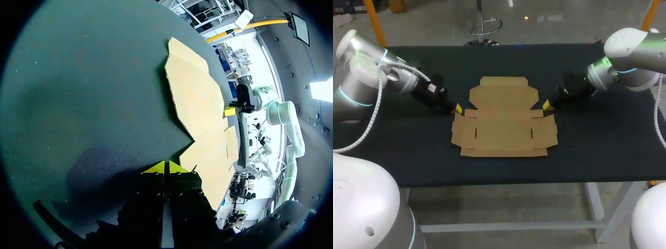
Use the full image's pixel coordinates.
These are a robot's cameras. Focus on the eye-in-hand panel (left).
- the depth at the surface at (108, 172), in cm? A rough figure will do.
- ~7 centimeters
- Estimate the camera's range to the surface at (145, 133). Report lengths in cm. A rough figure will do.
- ~10 centimeters
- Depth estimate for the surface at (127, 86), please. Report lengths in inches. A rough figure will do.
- ~4 inches
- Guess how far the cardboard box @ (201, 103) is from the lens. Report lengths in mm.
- ~189 millimeters
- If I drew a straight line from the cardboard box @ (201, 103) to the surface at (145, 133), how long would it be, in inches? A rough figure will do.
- ~5 inches
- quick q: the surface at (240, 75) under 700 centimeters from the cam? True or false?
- true
